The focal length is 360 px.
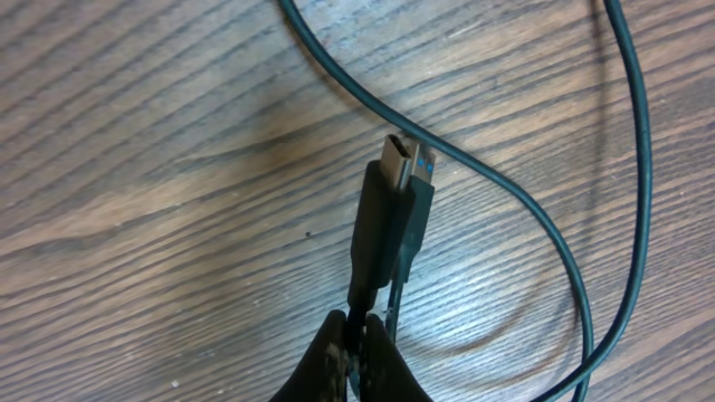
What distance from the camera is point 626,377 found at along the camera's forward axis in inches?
7.10

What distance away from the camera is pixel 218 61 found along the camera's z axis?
0.127 m

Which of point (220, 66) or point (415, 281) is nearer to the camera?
point (220, 66)

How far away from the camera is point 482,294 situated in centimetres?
16.0

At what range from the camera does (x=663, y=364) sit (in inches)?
7.10

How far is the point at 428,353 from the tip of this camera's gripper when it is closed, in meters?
0.086

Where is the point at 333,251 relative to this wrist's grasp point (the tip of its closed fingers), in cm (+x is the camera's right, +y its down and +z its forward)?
(-0.9, -1.3, 5.3)

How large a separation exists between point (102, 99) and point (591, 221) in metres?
0.198

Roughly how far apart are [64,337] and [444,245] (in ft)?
0.531

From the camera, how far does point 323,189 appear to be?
142 millimetres

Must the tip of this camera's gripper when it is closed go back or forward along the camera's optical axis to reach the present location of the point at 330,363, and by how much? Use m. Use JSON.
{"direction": "back", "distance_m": 0.029}

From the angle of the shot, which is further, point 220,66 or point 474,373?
point 474,373

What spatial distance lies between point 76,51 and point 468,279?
0.171 meters

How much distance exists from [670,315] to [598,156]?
93mm

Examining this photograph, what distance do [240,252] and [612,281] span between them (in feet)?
0.543

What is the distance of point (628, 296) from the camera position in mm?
164

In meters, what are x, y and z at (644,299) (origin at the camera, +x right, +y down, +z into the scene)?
(0.134, 0.046, 0.169)

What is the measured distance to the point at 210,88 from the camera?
129 millimetres

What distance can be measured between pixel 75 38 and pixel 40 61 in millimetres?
15

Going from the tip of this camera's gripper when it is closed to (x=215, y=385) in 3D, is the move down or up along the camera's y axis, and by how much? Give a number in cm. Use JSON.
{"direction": "down", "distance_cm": 4.8}

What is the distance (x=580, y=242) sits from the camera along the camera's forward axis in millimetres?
158

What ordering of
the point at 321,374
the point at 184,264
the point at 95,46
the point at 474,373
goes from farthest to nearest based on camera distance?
the point at 474,373 → the point at 184,264 → the point at 95,46 → the point at 321,374

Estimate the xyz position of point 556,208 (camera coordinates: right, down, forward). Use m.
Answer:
(0.084, 0.003, 0.153)

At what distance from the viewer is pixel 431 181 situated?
0.475 feet

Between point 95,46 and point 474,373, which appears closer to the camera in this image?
point 95,46

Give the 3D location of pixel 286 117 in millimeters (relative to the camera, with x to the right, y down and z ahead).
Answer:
(-27, -31, 134)

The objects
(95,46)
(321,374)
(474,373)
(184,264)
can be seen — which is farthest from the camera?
(474,373)
